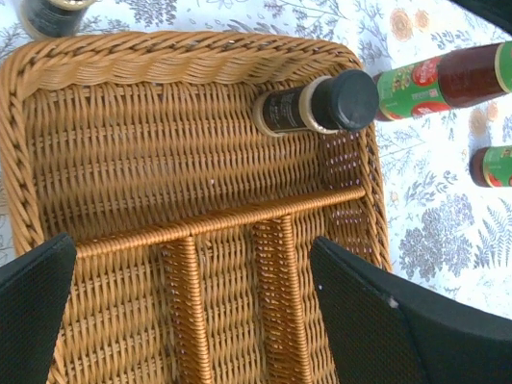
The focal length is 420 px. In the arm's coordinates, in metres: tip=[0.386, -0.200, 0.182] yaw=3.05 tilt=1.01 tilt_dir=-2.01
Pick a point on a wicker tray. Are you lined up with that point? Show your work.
Wicker tray: pixel (192, 200)
Spot straight below the gripper: (84, 225)
Offset right in the picture: about 0.087 m
Offset up in the picture: about 0.019 m
Picture right, in the arm's axes = (cos(yaw), sin(yaw)) = (cos(3.05), sin(3.05)) = (-0.996, 0.091)
Picture up, in the arm's axes = (-sin(yaw), cos(yaw)) = (-0.091, -0.996)
Move = offset right * picture right + offset up * picture up = 0.087 * (-0.996, 0.091) + 0.019 * (-0.091, -0.996) = (-0.088, -0.011) m
Target = tip + move = (0.386, -0.200) + (-0.088, -0.011) = (0.298, -0.211) m
Length of the move = sqrt((-0.088)^2 + (-0.011)^2) = 0.089 m
Lined up (within 0.02 m)? 0.089 >= 0.02, so no
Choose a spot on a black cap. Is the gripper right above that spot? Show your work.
Black cap: pixel (345, 94)
Spot straight below the gripper: (84, 225)
Offset right in the picture: about 0.140 m
Offset up in the picture: about 0.087 m
Picture right, in the arm's axes = (cos(yaw), sin(yaw)) = (cos(3.05), sin(3.05)) = (-0.996, 0.091)
Picture up, in the arm's axes = (-sin(yaw), cos(yaw)) = (-0.091, -0.996)
Move = offset right * picture right + offset up * picture up = 0.140 * (-0.996, 0.091) + 0.087 * (-0.091, -0.996) = (-0.147, -0.074) m
Target = tip + move = (0.386, -0.200) + (-0.147, -0.074) = (0.239, -0.274) m
Length of the move = sqrt((-0.147)^2 + (-0.074)^2) = 0.165 m
Lined up (within 0.02 m)? 0.165 >= 0.02, so no
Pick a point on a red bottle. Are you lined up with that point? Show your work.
Red bottle: pixel (471, 75)
Spot straight below the gripper: (84, 225)
Offset right in the picture: about 0.295 m
Offset up in the picture: about 0.126 m
Picture right, in the arm's axes = (cos(yaw), sin(yaw)) = (cos(3.05), sin(3.05)) = (-0.996, 0.091)
Picture up, in the arm's axes = (-sin(yaw), cos(yaw)) = (-0.091, -0.996)
Move = offset right * picture right + offset up * picture up = 0.295 * (-0.996, 0.091) + 0.126 * (-0.091, -0.996) = (-0.305, -0.099) m
Target = tip + move = (0.386, -0.200) + (-0.305, -0.099) = (0.081, -0.299) m
Length of the move = sqrt((-0.305)^2 + (-0.099)^2) = 0.321 m
Lined up (within 0.02 m)? 0.321 >= 0.02, so no
